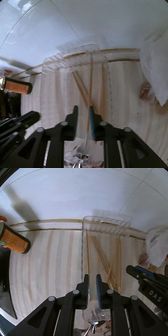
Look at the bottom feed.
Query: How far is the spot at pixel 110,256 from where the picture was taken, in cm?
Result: 26.6 cm.
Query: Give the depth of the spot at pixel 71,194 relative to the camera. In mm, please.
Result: 141 mm.
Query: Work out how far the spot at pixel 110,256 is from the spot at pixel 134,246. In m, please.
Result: 0.122 m.
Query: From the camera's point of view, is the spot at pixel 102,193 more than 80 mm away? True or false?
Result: True.
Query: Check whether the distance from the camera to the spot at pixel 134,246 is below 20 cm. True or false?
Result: False.
